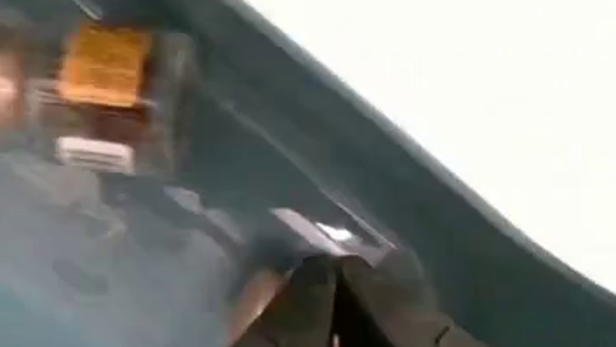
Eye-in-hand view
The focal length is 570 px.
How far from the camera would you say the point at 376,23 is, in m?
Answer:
0.185 m
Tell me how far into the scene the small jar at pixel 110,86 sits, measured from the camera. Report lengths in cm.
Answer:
14.9 cm
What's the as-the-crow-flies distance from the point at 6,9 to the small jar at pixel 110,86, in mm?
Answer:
52 mm
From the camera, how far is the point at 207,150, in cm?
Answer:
18.5 cm
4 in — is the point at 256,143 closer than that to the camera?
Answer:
nope
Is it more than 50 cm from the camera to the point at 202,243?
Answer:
nope
